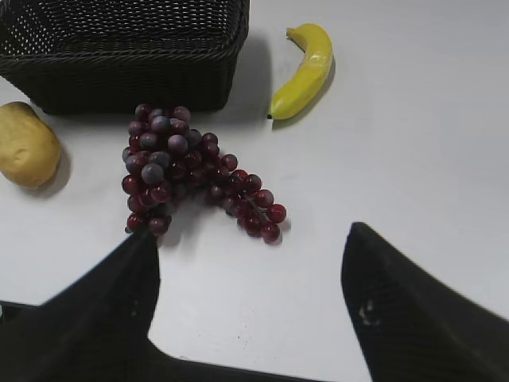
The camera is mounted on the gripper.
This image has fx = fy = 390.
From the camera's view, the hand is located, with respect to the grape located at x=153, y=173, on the right.
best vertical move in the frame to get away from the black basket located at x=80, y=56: down
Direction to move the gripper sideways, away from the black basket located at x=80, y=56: right.
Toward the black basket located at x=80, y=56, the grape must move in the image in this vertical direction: up.
